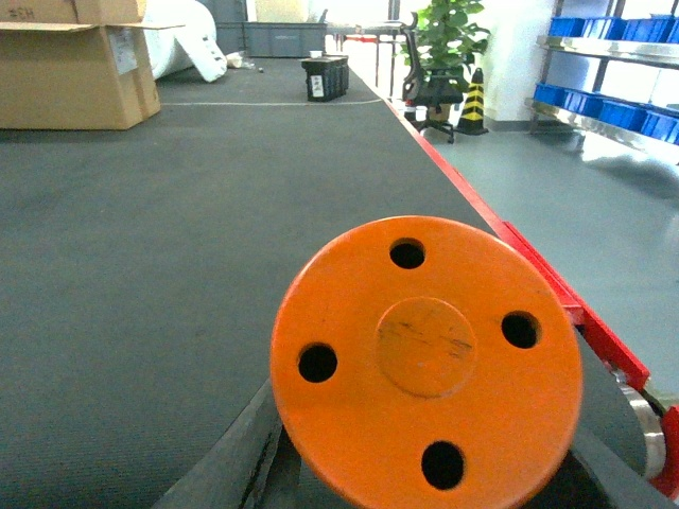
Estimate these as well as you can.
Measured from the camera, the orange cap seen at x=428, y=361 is 6.5 centimetres away.
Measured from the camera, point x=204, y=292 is 50.3 centimetres away.
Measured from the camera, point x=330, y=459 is 6.3 centimetres away.
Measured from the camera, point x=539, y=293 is 6.5 centimetres away.
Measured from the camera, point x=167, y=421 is 35.0 centimetres away.
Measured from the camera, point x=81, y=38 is 103.2 centimetres away.
